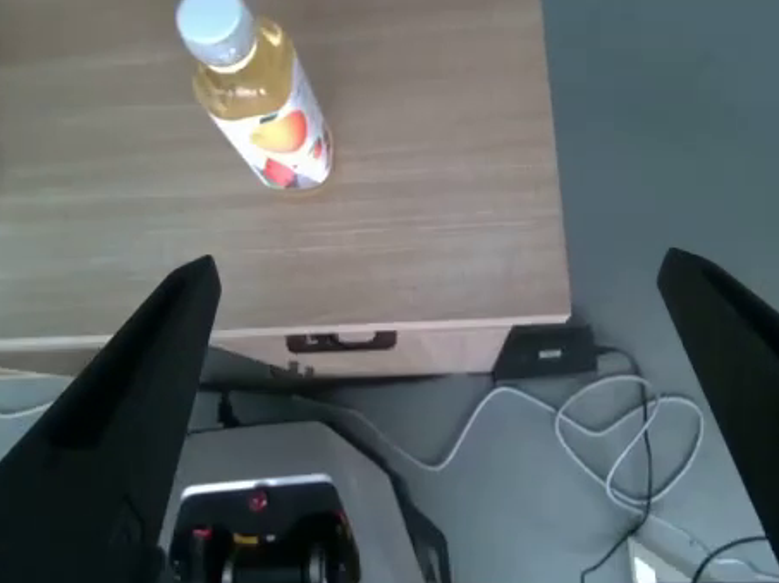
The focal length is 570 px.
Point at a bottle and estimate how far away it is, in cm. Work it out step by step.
Location: (253, 93)
Endpoints: (207, 109), (301, 70)
Span in pixels = √((301 − 207)² + (109 − 70)²) = 102 px
Physical span ≈ 6.2 cm
Depth = focal length × physical span / span in pixels = 570 × 6.2 / 102 = 34.6 cm
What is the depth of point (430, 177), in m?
0.466
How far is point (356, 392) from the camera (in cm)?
117.8
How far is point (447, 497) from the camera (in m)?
1.121
